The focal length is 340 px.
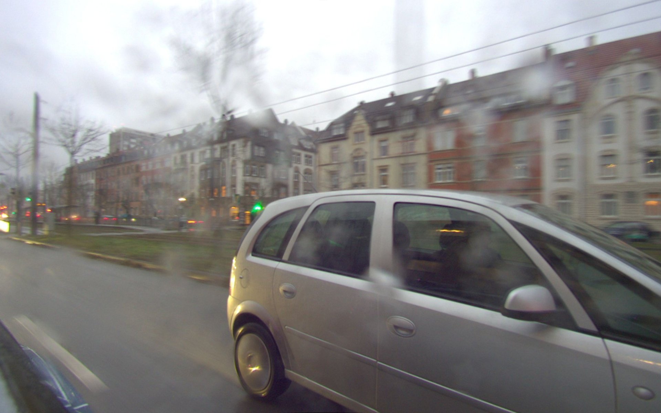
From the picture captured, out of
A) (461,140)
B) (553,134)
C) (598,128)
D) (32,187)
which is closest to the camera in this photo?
(32,187)

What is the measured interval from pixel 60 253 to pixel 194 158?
59256 millimetres

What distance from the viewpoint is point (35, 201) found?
2039cm

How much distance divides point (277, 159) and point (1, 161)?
4200 centimetres

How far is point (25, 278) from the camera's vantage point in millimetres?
8085

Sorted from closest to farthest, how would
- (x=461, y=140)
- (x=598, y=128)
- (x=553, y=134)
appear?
(x=598, y=128) < (x=553, y=134) < (x=461, y=140)

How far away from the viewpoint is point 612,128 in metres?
32.9

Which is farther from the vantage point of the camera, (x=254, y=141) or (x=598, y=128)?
(x=254, y=141)

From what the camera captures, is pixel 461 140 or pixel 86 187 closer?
pixel 461 140

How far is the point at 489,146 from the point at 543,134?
4702 mm

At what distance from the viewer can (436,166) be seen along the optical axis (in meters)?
37.9

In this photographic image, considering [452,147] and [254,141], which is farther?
[254,141]

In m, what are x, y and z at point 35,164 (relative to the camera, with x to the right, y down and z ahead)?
(-17.22, -2.34, 20.44)

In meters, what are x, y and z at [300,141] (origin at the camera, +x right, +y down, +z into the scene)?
(-5.25, -12.78, 71.17)

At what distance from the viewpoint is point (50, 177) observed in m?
57.9

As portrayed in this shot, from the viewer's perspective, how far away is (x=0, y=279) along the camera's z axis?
798cm

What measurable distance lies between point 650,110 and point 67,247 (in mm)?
39716

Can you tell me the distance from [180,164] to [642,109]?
2832 inches

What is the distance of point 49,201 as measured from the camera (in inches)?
2289

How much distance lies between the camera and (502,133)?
34.0m

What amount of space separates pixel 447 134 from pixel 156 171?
219 feet

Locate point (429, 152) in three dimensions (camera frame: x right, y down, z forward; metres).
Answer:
(11.63, -5.70, 38.50)

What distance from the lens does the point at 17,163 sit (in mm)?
24519
